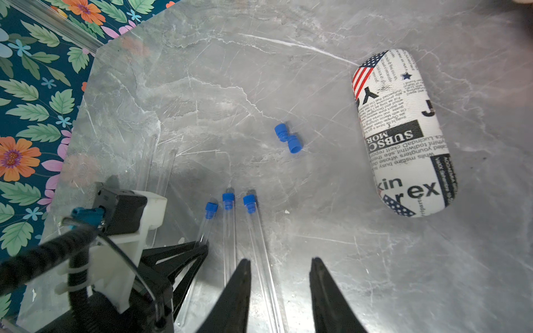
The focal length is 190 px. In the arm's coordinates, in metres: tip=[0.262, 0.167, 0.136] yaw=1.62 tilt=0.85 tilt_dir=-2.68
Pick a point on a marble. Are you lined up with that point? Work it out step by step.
Marble: pixel (346, 259)
Spot straight below the gripper: (323, 245)
Offset right in the image ≈ 0.022 m
Offset up in the image ≈ -0.012 m
Image right, in the arm's axes = (cos(yaw), sin(yaw)) = (cos(1.62), sin(1.62)) = (-0.049, 0.999)
Image up, in the arm's axes = (-sin(yaw), cos(yaw)) = (-0.999, -0.049)
Move = offset right * image right + offset up * image up = 0.022 * (-0.049, 0.999) + (-0.012) * (-0.999, -0.049) = (0.011, 0.023) m
Goal = tip + move = (0.262, 0.167) + (0.011, 0.023) = (0.273, 0.190) m
Distance to move = sqrt(0.011^2 + 0.023^2) = 0.025 m
Lined up (within 0.02 m)? 0.025 >= 0.02, so no
